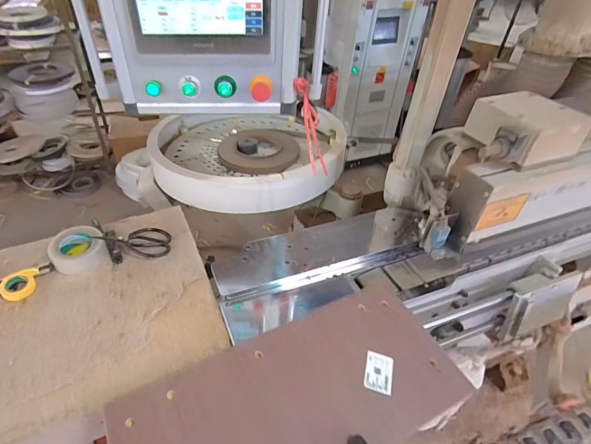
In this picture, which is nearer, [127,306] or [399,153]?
[127,306]

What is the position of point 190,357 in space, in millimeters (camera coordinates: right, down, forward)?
(-201, 257, 660)

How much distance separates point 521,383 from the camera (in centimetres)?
164.6

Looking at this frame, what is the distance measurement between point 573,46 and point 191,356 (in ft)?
3.425

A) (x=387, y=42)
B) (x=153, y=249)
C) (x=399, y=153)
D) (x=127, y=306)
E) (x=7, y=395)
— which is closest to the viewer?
(x=7, y=395)

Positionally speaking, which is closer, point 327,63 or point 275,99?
point 275,99

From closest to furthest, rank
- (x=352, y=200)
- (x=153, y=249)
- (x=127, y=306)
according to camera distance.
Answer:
(x=127, y=306)
(x=153, y=249)
(x=352, y=200)

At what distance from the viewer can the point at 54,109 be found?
226.0 centimetres

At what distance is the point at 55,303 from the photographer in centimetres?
73.0

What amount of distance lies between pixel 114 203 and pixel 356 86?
1.826 metres

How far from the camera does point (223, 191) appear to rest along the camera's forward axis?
0.980 m

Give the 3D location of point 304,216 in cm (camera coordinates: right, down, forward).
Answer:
(3.0, -2.6, 149.5)

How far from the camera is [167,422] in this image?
1.636 ft

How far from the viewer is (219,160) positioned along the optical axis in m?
1.183

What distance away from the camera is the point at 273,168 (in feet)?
3.870

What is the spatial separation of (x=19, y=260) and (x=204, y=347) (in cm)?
54.7

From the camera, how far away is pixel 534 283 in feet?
3.000

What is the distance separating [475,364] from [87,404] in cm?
102.9

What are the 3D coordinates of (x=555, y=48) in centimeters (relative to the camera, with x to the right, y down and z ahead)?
(57.0, -38.4, 84.5)

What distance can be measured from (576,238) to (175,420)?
1084 mm

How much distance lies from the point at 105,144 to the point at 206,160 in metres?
1.802

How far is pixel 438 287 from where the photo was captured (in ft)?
2.786

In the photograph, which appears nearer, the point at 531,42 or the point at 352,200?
the point at 531,42
